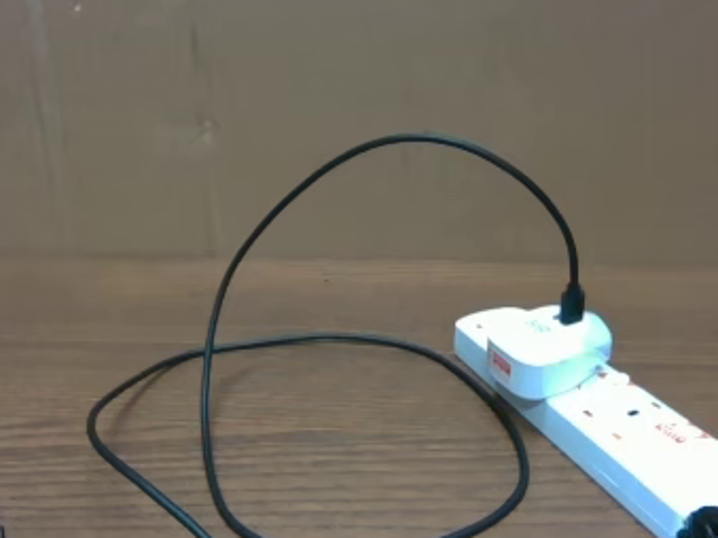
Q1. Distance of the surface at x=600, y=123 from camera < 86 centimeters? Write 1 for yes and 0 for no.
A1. 1

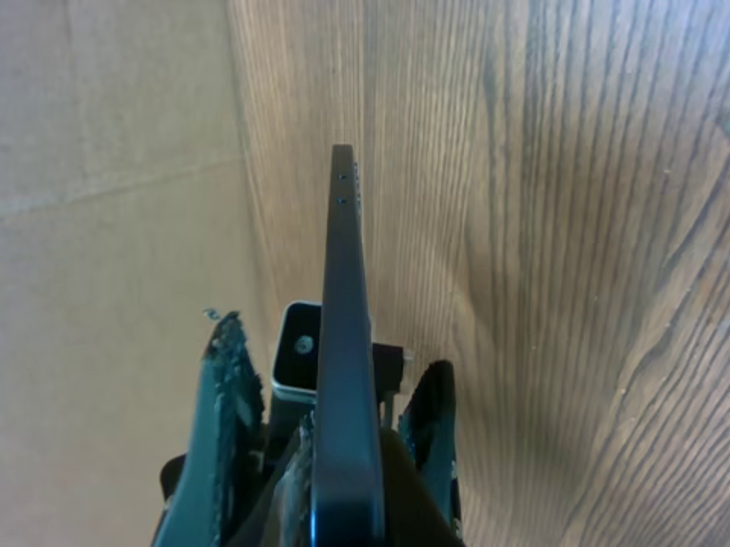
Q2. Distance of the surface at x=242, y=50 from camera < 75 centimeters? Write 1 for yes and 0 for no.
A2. 1

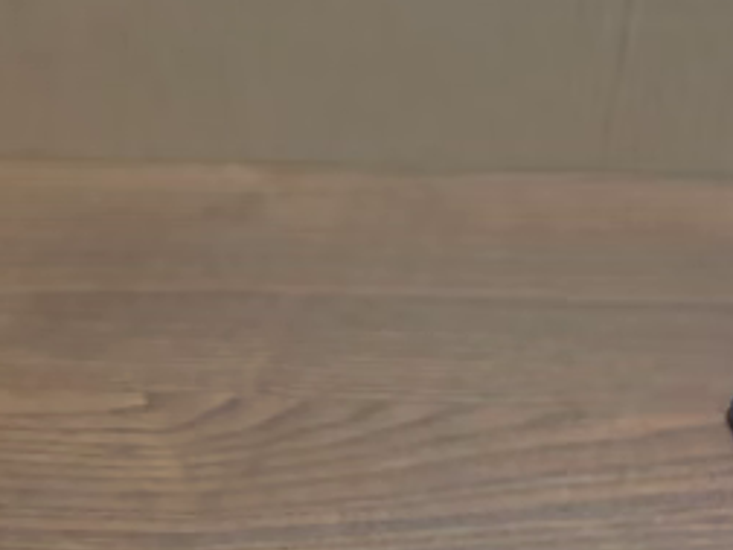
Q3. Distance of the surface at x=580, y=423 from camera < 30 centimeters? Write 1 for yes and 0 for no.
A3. 0

